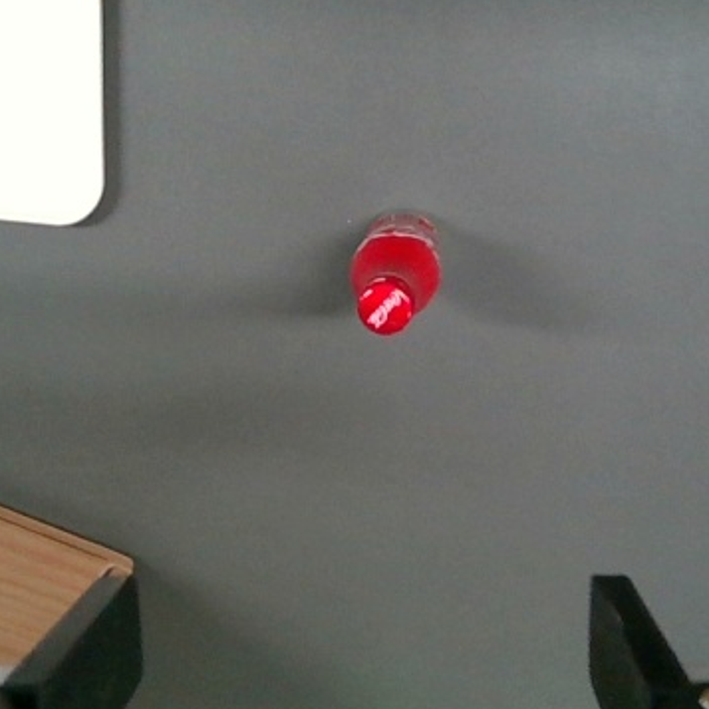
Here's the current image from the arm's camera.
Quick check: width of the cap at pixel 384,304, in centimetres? 2.6
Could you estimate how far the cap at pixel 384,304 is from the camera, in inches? 14.8
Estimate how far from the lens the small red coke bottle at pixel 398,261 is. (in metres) 0.411
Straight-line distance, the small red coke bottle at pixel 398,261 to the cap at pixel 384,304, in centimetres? 4.4
